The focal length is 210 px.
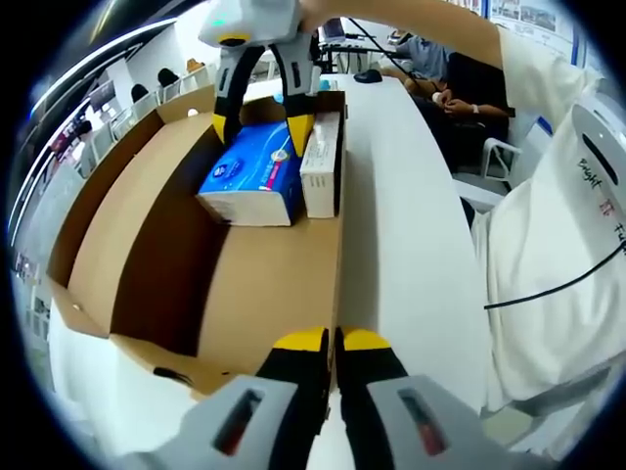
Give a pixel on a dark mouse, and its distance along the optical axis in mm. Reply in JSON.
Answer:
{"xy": [370, 78], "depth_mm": 463}

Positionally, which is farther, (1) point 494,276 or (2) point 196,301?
(1) point 494,276

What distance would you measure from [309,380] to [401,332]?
128 millimetres

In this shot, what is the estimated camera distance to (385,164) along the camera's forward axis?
10.76 inches

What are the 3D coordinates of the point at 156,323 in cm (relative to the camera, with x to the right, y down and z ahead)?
(-14.6, 7.3, 12.4)

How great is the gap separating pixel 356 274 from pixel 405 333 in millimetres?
73

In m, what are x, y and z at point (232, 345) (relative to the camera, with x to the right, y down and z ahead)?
(-0.084, 0.095, 0.156)

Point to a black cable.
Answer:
[558,289]

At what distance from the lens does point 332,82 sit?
1.587 ft

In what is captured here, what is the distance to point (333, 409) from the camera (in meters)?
0.130

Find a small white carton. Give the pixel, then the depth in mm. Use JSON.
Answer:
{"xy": [320, 166], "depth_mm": 163}

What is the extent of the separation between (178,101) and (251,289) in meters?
0.283

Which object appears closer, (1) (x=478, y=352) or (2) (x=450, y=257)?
(1) (x=478, y=352)

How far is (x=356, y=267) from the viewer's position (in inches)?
7.83

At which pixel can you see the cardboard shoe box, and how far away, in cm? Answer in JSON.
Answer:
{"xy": [284, 285], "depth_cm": 18.4}

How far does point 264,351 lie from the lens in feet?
0.505

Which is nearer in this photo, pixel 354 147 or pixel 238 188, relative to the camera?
pixel 238 188

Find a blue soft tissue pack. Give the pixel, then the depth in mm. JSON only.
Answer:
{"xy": [249, 171], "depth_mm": 179}

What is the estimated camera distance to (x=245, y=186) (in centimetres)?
17.1

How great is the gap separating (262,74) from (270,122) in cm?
441.5

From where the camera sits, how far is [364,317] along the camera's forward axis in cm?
17.3

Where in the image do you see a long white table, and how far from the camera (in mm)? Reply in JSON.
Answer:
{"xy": [401, 235], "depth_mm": 214}

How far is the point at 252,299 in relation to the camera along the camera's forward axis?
178mm
